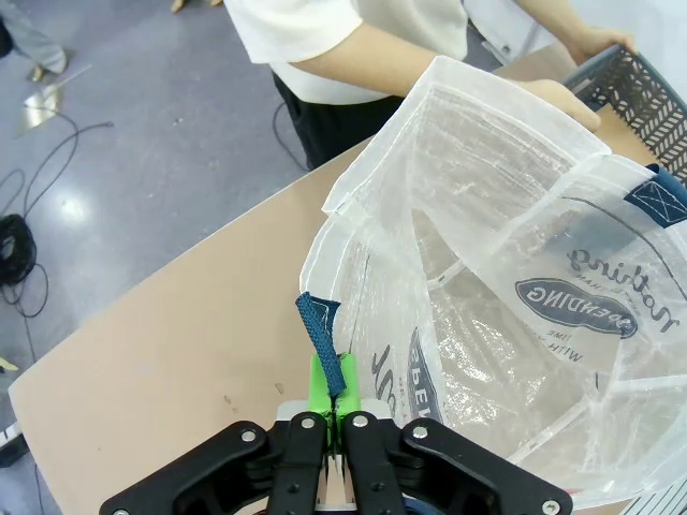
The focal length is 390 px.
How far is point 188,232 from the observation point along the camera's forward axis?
145.3 centimetres

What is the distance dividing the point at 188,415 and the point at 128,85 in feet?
6.515

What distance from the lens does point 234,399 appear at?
15.17 inches

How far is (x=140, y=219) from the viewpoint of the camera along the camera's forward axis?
58.53 inches

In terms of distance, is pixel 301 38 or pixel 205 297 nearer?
pixel 301 38

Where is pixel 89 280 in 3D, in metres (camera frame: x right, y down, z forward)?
(-1.049, 0.063, 1.435)

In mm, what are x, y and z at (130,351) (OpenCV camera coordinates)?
(-240, 100, 405)

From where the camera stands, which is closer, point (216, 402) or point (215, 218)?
point (216, 402)

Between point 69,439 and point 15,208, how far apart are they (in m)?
1.908

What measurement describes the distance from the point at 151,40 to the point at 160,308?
6.981 feet

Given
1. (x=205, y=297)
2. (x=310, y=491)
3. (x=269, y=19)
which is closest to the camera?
(x=310, y=491)

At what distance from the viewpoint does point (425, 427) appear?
97 millimetres

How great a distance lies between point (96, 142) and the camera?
163.0cm

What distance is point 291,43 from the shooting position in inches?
13.82

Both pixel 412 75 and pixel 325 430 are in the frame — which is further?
pixel 412 75

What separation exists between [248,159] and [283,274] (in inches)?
48.47

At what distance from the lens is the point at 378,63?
0.366 m

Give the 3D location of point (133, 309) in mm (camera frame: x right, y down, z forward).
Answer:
(-239, 52, 417)

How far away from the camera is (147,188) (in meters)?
1.524

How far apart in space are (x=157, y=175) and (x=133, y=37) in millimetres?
1129

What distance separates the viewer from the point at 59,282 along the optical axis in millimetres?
1446

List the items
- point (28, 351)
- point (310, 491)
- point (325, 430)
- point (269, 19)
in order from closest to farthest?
point (310, 491), point (325, 430), point (269, 19), point (28, 351)

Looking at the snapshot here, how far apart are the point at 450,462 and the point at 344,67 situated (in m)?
0.385
